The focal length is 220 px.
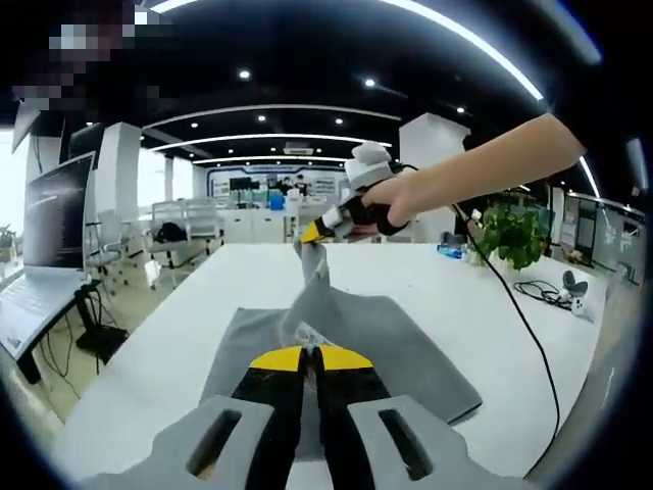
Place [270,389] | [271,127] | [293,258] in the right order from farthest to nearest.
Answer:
1. [271,127]
2. [293,258]
3. [270,389]

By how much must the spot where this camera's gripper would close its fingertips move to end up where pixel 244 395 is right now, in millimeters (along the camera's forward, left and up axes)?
(-61, 25, -4)

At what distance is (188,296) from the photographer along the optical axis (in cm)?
48.6

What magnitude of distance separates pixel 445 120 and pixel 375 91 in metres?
1.379

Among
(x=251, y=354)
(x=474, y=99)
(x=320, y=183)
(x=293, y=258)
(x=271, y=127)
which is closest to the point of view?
(x=251, y=354)

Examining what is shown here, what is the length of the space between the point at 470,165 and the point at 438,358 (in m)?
0.305

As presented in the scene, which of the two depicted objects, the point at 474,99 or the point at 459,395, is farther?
the point at 474,99

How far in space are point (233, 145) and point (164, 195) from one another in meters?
2.404

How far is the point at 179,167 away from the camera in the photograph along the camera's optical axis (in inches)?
194.44

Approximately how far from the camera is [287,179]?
5560 millimetres

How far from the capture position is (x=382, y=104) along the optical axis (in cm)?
317.2

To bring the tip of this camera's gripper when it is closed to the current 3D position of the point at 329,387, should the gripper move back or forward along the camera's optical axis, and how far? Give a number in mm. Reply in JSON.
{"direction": "back", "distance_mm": 52}

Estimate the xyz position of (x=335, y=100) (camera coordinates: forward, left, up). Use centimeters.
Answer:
(319.8, -27.9, 263.5)

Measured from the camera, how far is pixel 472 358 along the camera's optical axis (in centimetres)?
27.7

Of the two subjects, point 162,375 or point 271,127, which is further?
point 271,127

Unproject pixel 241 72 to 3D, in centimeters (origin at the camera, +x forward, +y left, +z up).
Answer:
(221.3, 113.6, 255.1)

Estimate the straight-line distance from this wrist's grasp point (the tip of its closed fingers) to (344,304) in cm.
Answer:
39.3

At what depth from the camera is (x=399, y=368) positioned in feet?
0.947

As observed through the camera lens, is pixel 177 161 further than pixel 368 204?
Yes

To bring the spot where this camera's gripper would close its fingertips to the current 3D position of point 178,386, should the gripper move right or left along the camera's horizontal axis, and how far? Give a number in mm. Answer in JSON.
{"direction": "left", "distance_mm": 200}

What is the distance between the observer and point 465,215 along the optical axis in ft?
4.530

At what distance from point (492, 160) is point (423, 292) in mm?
477

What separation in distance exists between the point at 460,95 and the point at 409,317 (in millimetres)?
3820

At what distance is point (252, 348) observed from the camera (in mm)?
329

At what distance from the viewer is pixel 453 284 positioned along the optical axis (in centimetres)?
62.0

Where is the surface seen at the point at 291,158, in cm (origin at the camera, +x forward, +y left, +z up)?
(545.1, 75.9, 241.8)

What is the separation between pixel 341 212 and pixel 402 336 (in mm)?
263
